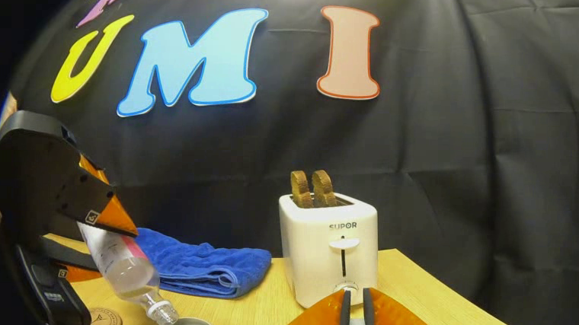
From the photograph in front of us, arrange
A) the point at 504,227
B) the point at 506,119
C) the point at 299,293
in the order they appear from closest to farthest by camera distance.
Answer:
the point at 299,293 < the point at 504,227 < the point at 506,119

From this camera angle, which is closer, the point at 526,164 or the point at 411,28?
the point at 526,164

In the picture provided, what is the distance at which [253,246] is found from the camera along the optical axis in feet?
1.702

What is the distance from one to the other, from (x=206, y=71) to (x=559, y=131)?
76.7cm

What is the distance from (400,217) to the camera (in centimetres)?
52.8

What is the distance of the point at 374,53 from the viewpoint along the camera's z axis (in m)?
0.544

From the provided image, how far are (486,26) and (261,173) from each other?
0.729 meters

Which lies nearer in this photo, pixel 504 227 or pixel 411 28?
pixel 504 227

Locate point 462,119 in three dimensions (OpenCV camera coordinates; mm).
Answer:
(384, -124, 449)

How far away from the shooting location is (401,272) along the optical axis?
37.1 cm

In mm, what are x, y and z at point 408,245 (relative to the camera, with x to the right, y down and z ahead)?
(284, 231, 509)

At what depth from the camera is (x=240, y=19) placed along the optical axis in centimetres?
51.2

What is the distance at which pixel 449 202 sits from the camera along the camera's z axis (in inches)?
17.98

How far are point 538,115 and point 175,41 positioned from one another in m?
0.855

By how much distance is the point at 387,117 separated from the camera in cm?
54.2

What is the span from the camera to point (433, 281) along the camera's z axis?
0.311m

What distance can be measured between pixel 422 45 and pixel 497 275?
69.8cm

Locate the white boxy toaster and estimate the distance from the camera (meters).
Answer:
(328, 249), 0.280 meters
